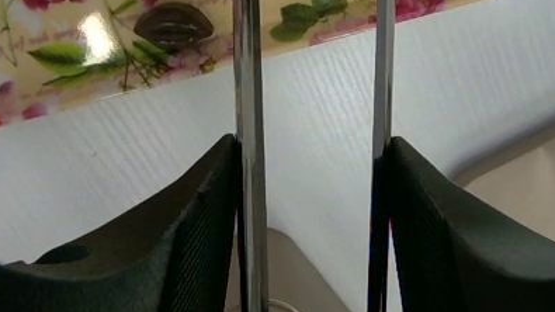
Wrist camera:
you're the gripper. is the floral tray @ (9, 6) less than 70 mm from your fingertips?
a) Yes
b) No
b

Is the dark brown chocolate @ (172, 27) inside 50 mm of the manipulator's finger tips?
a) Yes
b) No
b

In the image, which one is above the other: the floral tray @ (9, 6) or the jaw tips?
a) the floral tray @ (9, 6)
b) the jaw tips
a

